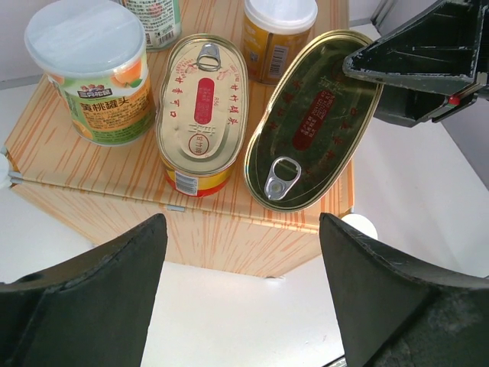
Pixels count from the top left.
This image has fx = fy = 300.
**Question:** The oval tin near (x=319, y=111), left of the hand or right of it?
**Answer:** Right

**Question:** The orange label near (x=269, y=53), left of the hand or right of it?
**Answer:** Right

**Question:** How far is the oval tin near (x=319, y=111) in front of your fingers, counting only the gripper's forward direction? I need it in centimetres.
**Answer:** 10.0 cm

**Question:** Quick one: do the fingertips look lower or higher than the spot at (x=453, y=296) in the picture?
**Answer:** Higher

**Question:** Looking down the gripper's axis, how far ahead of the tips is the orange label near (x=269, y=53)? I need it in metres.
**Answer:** 0.194 m

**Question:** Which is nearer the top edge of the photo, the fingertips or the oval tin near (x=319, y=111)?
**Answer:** The oval tin near (x=319, y=111)

